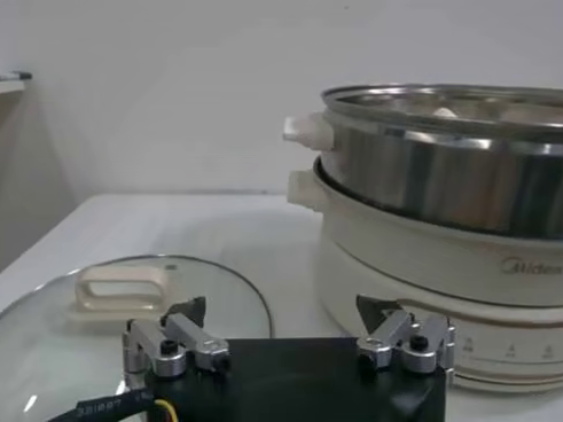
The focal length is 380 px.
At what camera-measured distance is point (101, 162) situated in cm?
70.9

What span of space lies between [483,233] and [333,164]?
0.140 m

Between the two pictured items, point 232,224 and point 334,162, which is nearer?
point 334,162

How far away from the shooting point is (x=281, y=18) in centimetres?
62.6

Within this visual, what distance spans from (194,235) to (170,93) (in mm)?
276

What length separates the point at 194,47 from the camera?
64.0cm

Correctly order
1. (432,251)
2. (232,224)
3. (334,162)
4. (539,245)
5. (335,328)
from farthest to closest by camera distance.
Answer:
1. (232,224)
2. (335,328)
3. (334,162)
4. (432,251)
5. (539,245)

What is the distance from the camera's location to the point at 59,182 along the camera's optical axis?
72.1 centimetres

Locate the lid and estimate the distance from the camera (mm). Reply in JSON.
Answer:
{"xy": [64, 343], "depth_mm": 350}

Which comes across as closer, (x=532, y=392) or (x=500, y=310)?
(x=500, y=310)

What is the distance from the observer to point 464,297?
0.283m

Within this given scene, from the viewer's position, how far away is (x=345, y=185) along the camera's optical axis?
32.9cm

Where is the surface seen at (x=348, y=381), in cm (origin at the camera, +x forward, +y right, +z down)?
(14.4, 2.5, 6.5)

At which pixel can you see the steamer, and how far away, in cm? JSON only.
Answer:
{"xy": [478, 172], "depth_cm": 24.5}

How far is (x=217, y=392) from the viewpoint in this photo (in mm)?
136

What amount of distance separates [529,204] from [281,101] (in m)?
0.501

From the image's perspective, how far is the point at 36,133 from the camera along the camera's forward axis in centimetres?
68.4

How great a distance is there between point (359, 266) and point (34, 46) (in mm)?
667

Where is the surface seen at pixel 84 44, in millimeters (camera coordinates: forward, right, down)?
(632, -341, -288)
